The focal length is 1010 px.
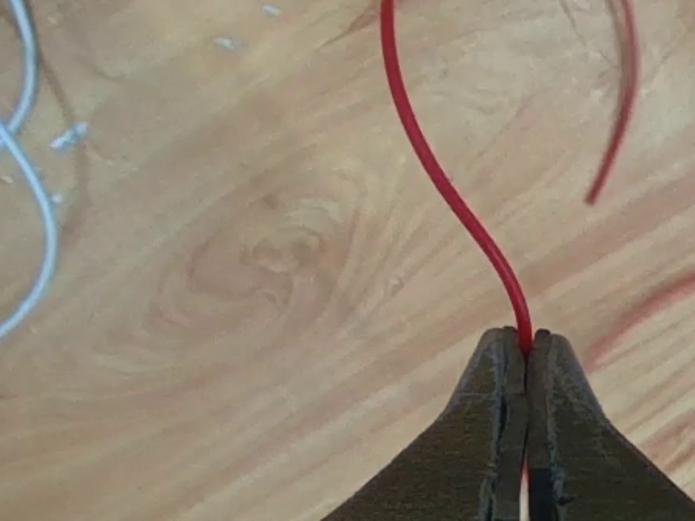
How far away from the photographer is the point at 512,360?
0.423 feet

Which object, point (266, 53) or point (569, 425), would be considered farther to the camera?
point (266, 53)

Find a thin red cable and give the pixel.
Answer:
(414, 128)

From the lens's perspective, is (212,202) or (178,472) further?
(178,472)

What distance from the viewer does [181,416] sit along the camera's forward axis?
0.802ft

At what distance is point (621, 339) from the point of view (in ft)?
0.810

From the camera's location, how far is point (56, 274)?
0.759 feet

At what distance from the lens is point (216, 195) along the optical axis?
0.228 meters

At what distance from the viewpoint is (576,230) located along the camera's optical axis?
0.775 ft

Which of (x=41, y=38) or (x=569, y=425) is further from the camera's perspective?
(x=41, y=38)

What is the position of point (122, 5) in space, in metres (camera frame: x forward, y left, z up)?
(0.213, 0.044, 0.052)

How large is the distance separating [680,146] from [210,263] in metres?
0.112

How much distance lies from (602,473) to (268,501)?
0.173 meters

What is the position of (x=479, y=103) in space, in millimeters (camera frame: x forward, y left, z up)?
(225, -30, 35)

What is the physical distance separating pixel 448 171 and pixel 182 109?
59 mm

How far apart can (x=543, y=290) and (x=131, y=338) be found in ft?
0.311

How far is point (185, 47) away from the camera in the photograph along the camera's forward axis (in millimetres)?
217

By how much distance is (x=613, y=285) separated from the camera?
0.242 meters
